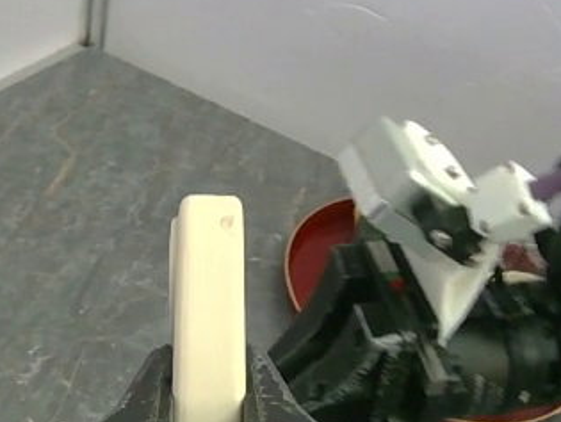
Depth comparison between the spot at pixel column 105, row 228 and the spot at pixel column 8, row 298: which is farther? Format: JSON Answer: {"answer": "spot at pixel column 105, row 228"}
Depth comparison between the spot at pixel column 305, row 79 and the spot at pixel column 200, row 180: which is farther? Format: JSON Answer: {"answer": "spot at pixel column 305, row 79"}
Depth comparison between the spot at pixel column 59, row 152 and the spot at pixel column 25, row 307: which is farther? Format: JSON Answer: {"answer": "spot at pixel column 59, row 152"}
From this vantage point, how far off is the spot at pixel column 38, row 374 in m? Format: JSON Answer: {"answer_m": 0.525}
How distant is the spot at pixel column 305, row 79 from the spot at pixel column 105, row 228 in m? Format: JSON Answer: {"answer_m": 0.348}
